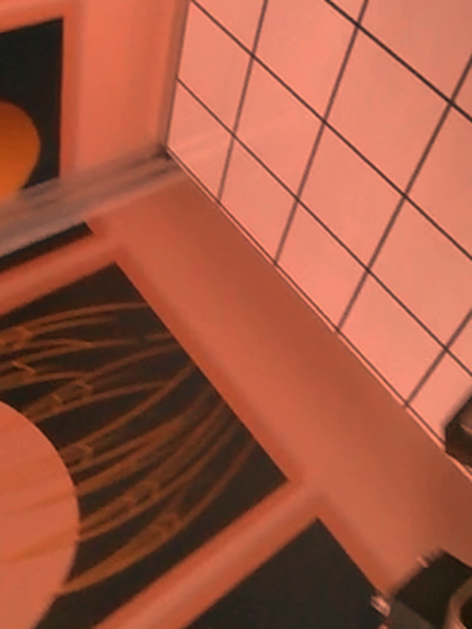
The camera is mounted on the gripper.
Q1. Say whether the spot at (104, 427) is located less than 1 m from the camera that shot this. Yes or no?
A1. yes

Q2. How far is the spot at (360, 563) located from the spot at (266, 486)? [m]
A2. roughly 0.110 m

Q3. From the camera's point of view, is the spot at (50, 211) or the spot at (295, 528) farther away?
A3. The spot at (50, 211) is deeper.

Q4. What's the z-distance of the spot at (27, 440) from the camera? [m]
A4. I'd say 0.729 m.

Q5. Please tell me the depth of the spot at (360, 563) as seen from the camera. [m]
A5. Somewhere near 0.713 m.

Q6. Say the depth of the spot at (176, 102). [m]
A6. It's roughly 0.815 m from the lens.

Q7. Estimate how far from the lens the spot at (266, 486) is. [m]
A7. Around 0.741 m.

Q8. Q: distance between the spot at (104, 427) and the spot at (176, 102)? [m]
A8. Approximately 0.349 m.

